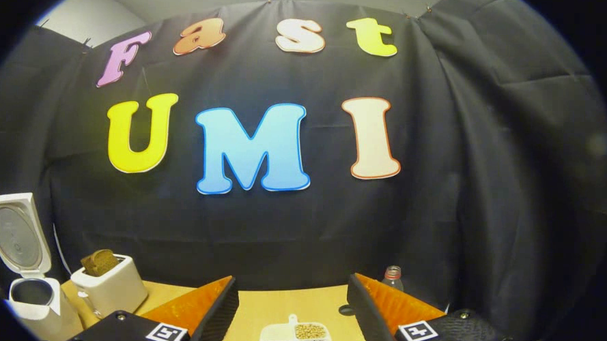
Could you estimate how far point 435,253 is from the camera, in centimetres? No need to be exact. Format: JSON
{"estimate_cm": 61}
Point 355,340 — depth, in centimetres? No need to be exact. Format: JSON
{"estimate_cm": 32}
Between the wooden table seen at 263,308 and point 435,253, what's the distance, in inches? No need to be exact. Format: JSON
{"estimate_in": 23}
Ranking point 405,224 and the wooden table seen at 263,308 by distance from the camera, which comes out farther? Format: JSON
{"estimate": "point 405,224"}
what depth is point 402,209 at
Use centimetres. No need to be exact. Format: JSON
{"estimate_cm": 68}
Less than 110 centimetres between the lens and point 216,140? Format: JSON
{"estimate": true}
